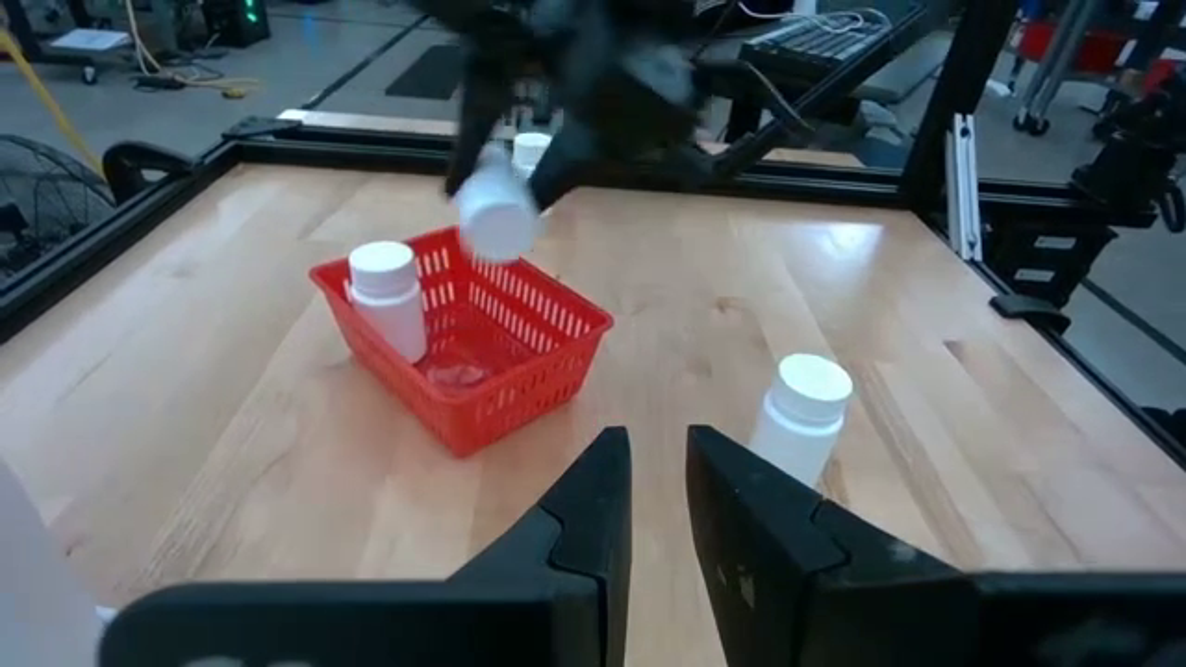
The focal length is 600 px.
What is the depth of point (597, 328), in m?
0.335
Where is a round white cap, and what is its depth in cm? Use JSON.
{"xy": [812, 382], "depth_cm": 28.8}
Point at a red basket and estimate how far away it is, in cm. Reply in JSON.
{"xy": [512, 325], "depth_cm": 40.4}
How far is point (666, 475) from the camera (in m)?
0.327
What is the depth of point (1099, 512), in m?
0.329
